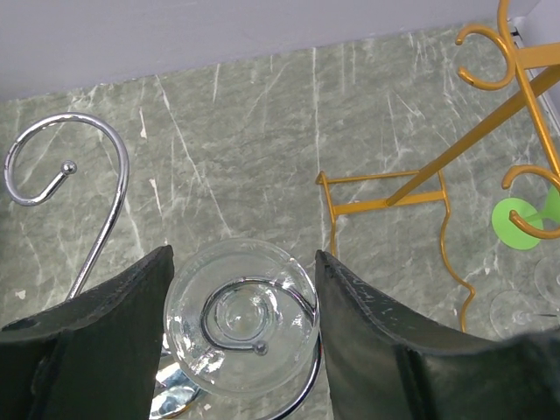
Q1. How far away does the surface at column 139, row 109 sit from the point where this was shot? A rough figure will do.
A1. The camera is 52 cm from the surface at column 139, row 109.

Q2. Need to know how much deeper the surface at column 457, row 226 is than the surface at column 186, row 387. A rough figure will do.
A2. Roughly 11 cm.

Q3. Compute the depth of the surface at column 173, row 168 in camera coordinates. A rough figure will do.
A3. The surface at column 173, row 168 sits about 50 cm away.

Q4. In this picture, how far from the camera is the surface at column 269, row 215? A rough figure will do.
A4. It's about 50 cm away.

Q5. What distance is the surface at column 143, row 165 from the camera at? A rough figure will do.
A5. Depth: 50 cm.

